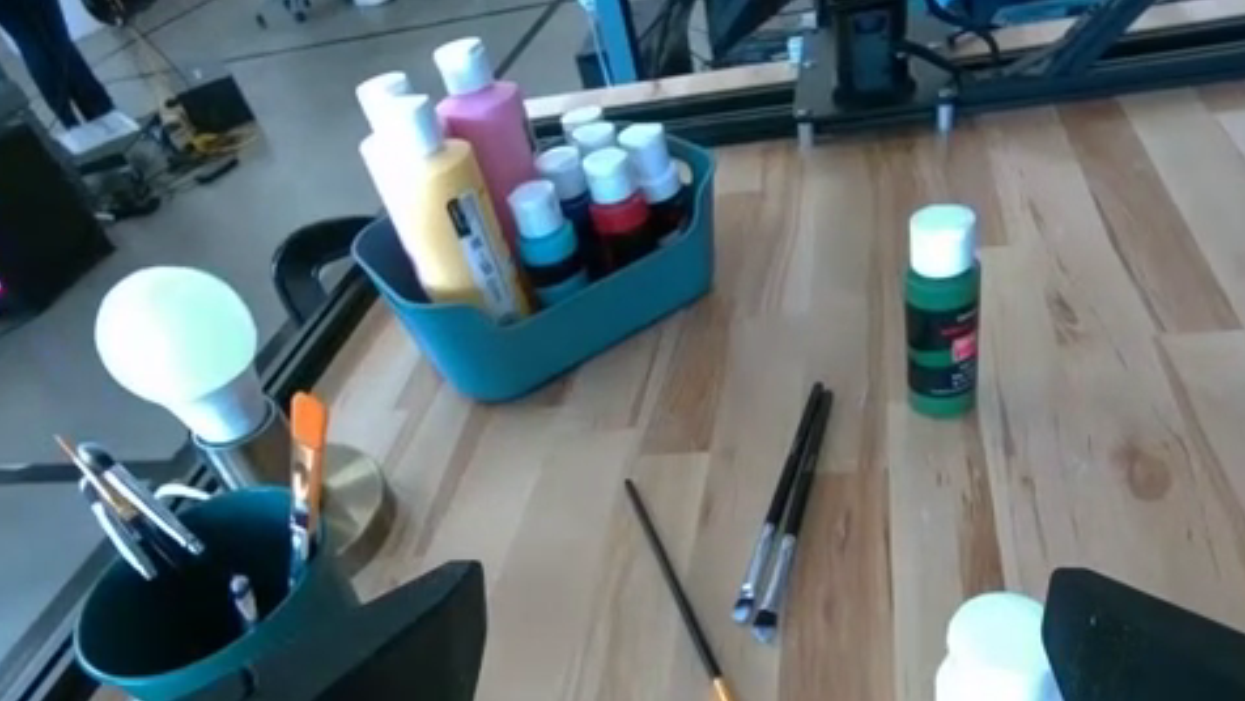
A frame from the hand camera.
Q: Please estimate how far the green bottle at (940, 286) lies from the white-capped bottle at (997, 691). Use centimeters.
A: Roughly 21.2 centimeters.
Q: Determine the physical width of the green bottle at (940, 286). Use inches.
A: Roughly 1.2 inches.
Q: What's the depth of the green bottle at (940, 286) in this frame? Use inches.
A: Roughly 14.5 inches.
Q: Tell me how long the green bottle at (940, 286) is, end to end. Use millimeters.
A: Roughly 102 millimeters.
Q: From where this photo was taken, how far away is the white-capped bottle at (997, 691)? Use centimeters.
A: Roughly 20.9 centimeters.
